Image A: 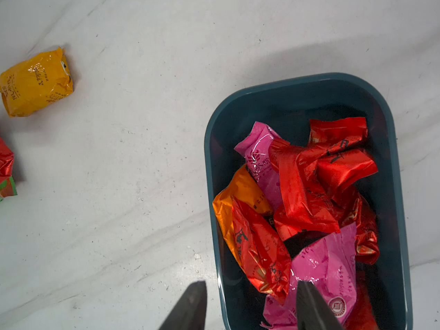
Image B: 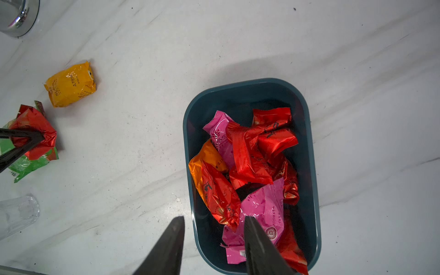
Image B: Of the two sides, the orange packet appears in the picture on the left.
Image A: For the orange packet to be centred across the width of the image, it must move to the right.
